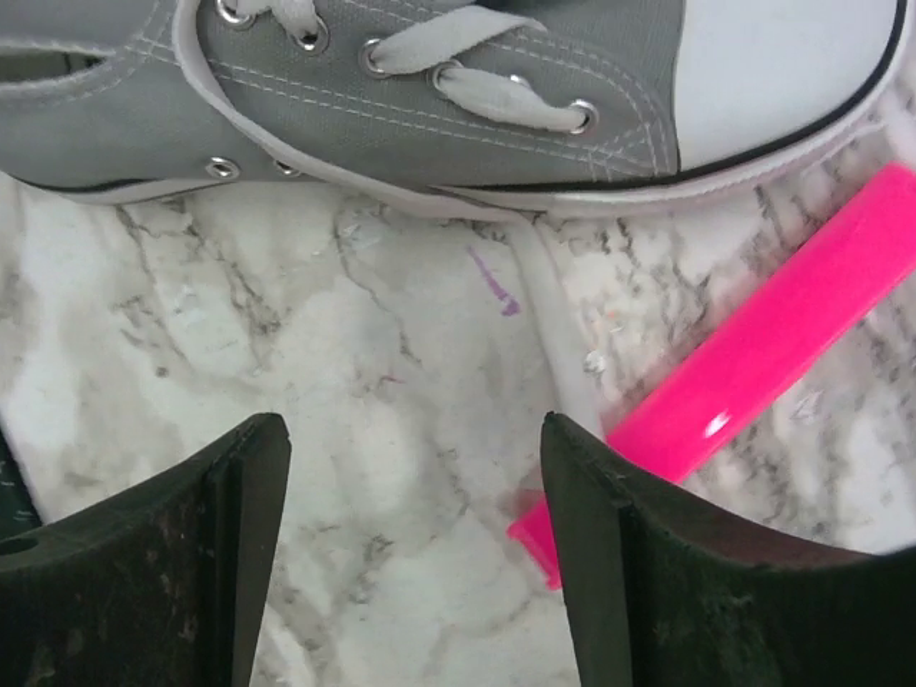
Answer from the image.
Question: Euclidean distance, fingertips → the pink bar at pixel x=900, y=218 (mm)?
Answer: 145

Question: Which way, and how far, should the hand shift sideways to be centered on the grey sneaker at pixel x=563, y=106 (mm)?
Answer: 36 to the right

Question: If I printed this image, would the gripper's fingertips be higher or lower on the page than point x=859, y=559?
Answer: Higher

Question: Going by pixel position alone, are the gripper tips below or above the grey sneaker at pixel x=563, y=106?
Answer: Below

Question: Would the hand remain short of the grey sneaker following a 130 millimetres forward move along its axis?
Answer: No

